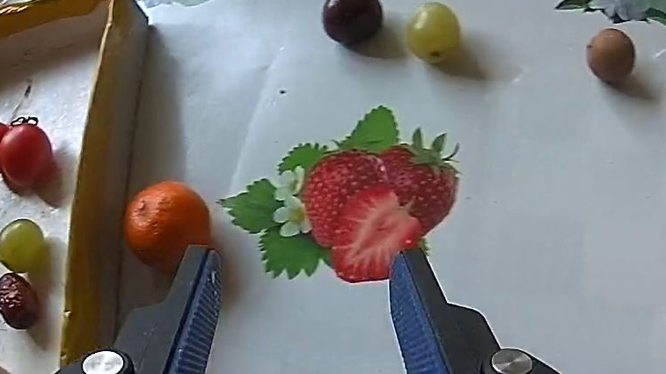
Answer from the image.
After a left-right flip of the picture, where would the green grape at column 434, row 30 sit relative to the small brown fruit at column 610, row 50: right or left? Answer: right
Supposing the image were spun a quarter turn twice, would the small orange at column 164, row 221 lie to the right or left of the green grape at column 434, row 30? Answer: right
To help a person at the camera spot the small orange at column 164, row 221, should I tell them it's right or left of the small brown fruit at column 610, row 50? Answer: left
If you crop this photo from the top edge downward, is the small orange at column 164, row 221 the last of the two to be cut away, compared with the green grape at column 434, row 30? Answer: yes
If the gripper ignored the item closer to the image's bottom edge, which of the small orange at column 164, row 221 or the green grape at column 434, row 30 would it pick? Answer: the green grape
